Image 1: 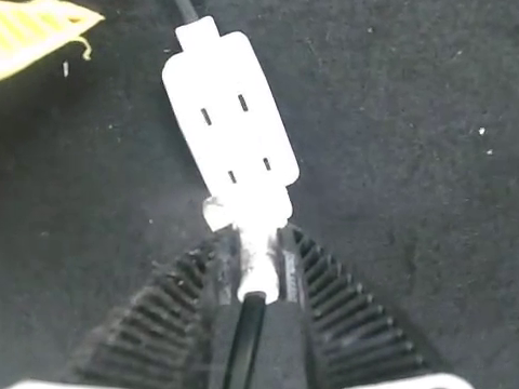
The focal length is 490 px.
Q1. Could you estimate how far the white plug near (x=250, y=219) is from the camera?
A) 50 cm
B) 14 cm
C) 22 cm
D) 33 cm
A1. B

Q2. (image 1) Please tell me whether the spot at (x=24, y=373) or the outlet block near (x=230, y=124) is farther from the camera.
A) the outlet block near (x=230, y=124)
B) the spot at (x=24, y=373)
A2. B

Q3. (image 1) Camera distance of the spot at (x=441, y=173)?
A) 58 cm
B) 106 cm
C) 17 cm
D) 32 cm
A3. C

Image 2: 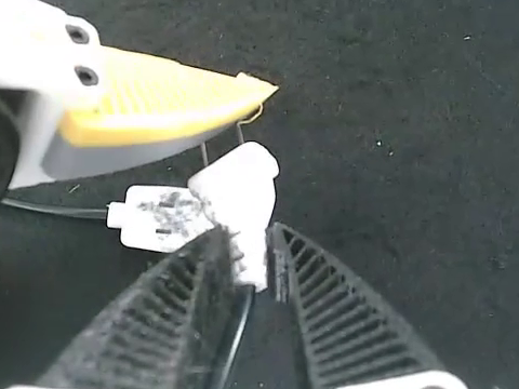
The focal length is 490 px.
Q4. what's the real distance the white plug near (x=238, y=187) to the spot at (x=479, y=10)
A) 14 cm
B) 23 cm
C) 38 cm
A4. B

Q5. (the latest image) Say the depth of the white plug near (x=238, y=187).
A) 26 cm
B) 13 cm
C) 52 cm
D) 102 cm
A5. B

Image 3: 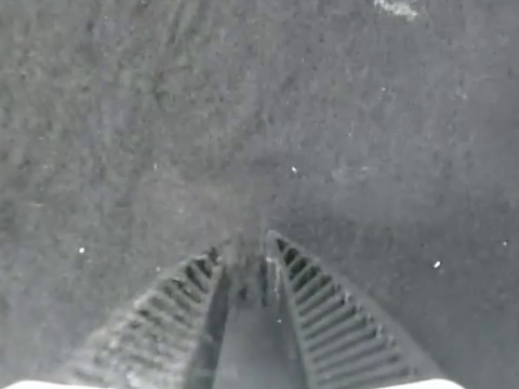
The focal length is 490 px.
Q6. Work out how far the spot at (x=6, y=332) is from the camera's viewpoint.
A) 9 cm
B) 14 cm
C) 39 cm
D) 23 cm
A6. B

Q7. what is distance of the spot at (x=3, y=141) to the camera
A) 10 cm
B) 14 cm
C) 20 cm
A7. B

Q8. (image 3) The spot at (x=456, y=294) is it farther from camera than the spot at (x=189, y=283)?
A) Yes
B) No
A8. A

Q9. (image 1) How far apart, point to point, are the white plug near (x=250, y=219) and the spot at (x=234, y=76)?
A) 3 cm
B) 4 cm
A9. B

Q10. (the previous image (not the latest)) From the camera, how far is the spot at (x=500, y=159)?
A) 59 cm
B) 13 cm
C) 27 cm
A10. C

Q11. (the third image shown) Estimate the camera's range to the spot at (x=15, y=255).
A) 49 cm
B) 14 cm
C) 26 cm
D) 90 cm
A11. B

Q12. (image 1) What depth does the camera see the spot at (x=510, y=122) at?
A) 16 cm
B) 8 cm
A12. A

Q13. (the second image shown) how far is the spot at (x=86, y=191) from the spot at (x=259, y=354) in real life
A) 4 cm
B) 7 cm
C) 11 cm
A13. C

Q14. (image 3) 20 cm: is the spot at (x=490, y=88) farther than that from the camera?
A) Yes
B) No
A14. B

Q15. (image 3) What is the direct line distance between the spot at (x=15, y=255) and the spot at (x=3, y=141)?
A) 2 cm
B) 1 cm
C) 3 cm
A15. C

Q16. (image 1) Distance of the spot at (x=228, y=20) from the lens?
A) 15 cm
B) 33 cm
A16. A

